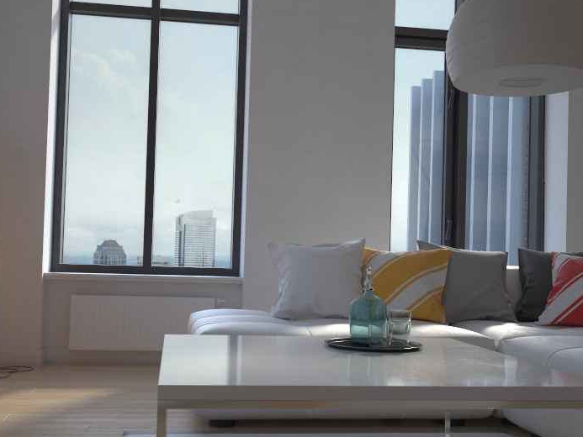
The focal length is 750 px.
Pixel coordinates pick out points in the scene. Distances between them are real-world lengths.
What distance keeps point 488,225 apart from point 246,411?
10.6ft

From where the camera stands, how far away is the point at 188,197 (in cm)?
541

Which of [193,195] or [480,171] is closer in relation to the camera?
[193,195]

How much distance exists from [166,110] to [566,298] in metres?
3.05

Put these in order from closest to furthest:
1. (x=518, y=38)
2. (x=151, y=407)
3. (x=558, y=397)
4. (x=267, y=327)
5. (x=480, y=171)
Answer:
(x=558, y=397) < (x=518, y=38) < (x=267, y=327) < (x=151, y=407) < (x=480, y=171)

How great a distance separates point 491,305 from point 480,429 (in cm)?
84

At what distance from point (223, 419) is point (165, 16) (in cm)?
325

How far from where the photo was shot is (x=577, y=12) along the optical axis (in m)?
2.72

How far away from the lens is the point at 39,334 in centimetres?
475

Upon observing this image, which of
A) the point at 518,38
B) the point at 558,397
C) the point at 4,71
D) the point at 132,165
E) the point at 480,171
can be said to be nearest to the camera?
the point at 558,397

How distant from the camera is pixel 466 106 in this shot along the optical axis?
5.64 m

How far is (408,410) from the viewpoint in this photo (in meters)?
3.22

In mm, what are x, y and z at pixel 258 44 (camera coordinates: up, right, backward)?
(1178, -222, -5071)

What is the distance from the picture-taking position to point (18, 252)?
476cm

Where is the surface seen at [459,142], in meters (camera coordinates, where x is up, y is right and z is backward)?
(0.57, 1.26, -5.62)

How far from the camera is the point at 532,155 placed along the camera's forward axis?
5.80 meters

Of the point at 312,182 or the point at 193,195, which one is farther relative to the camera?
the point at 193,195

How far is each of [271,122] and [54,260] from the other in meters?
1.77

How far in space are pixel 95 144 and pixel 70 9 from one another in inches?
37.8

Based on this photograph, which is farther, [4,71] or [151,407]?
[4,71]

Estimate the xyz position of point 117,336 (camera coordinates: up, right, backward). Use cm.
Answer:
(-78, -114, -487)

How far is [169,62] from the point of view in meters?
5.43

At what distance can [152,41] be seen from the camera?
5.30 metres
